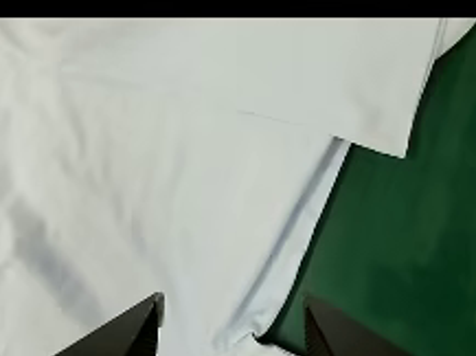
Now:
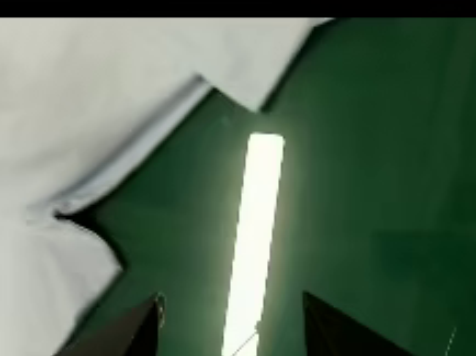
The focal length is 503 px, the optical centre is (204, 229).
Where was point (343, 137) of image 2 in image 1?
[356, 251]
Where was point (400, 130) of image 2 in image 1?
[409, 253]
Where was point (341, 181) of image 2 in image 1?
[351, 291]
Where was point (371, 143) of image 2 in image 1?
[382, 261]
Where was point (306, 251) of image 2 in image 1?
hidden
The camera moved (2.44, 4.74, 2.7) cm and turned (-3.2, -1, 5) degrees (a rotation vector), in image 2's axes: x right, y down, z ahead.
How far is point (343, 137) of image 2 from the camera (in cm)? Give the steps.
In image 1: (356, 251)
Lens distortion: small
Corrected for the turn = (356, 251) rotated by (3.2, 1, -5) degrees = (366, 209)
Shift in y = 209 − 137 = 72 px
Pixels from centre = 209 − 229 = -20 px
Depth = (focal length × move down − pixels from centre × move ahead) / shift = (503 × 4.74 − (-20) × 2.7) / 72 = (2384.22 − (-54)) / 72 = 2438.22 / 72 = 33.9 cm
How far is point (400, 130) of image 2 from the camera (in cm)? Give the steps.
In image 1: (409, 253)
Lens distortion: small
Corrected for the turn = (409, 253) rotated by (3.2, 1, -5) degrees = (419, 207)
Shift in y = 207 − 130 = 77 px
Pixels from centre = 207 − 229 = -22 px
Depth = (focal length × move down − pixels from centre × move ahead) / shift = (503 × 4.74 − (-22) × 2.7) / 77 = (2384.22 − (-59.4)) / 77 = 2443.62 / 77 = 31.7 cm
